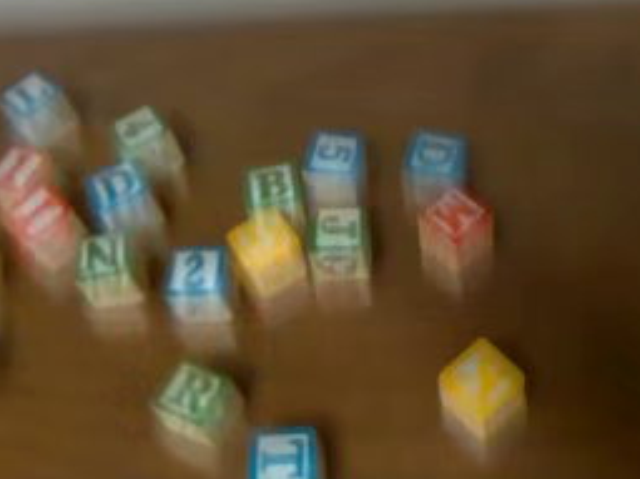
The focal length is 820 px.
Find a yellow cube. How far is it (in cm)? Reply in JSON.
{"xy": [478, 382], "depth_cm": 38.2}
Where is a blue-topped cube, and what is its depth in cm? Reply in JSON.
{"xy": [282, 457], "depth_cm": 36.9}
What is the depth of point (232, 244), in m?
0.43
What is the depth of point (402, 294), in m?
0.44
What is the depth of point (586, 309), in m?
0.43
